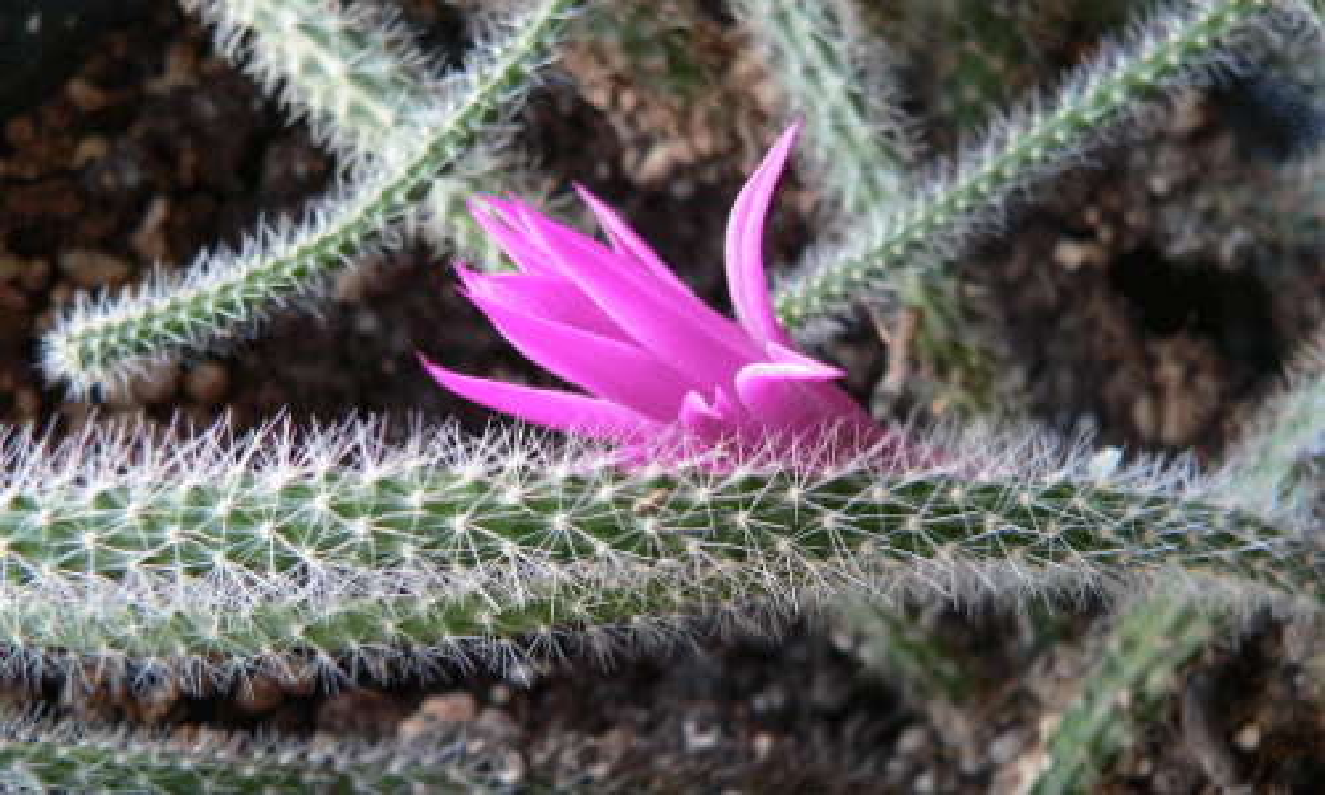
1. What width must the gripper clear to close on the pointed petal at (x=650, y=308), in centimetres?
0.5 cm
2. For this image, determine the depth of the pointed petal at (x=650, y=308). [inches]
5.3 in
